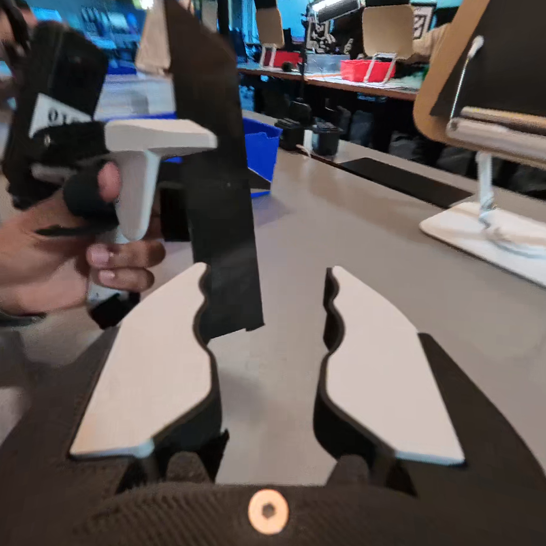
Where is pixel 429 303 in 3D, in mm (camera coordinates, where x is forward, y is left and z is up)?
(340, -164, -32)

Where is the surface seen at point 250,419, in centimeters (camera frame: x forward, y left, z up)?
(22.8, 1.5, -10.4)

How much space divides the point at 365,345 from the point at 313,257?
0.320 meters

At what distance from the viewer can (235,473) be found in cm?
19.9

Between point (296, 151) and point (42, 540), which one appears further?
point (296, 151)

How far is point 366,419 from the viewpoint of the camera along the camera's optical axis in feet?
0.224

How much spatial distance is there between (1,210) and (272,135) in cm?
41.9

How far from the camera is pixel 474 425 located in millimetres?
68

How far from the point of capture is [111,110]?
83.1 cm

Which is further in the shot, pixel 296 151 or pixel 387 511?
pixel 296 151

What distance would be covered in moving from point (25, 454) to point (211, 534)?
1.56 inches

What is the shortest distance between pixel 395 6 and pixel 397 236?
73.62 inches

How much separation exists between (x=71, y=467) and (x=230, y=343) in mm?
230

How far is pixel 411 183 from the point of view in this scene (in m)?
0.628

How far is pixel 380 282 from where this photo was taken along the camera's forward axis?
367 mm

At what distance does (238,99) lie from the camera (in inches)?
8.38

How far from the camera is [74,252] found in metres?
0.219

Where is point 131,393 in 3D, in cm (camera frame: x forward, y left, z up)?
(7.2, 3.2, -2.7)

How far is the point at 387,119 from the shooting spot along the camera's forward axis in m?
2.012

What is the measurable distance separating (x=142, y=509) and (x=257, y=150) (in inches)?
19.47
